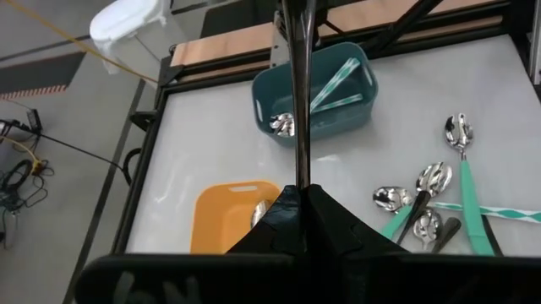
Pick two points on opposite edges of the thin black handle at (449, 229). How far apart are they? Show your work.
Real size ≈ 5.1 cm
Edges: (433, 248), (458, 219)
Size in the image = √((458 - 433)² + (248 - 219)²) = 38 px
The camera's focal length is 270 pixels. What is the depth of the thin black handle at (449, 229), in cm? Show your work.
Distance = focal length · real size / size in the image = 270 · 5.1 / 38 = 36.2 cm
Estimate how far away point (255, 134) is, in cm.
55.9
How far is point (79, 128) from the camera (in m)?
2.244
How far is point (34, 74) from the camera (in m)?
2.915
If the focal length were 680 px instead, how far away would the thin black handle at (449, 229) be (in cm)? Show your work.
Distance = focal length · real size / size in the image = 680 · 5.1 / 38 = 91.3 cm
